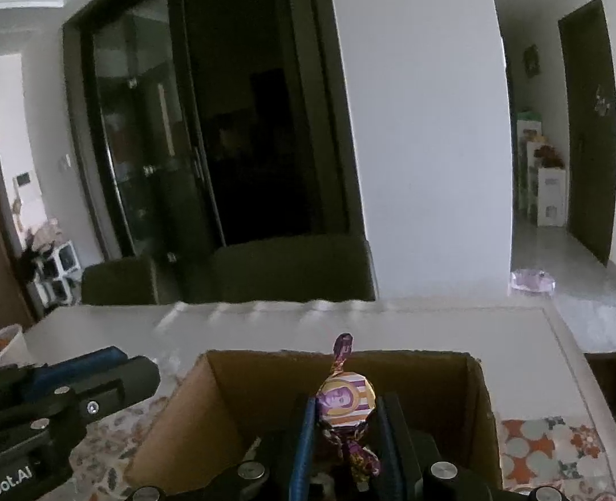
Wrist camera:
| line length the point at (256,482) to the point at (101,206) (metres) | 2.18 |
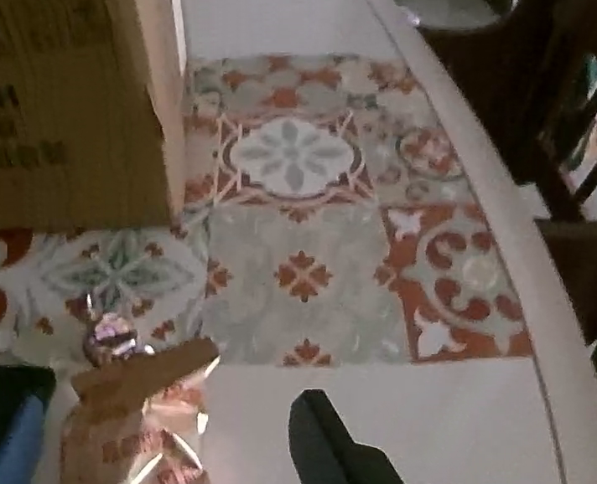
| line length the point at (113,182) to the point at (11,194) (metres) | 0.06 |
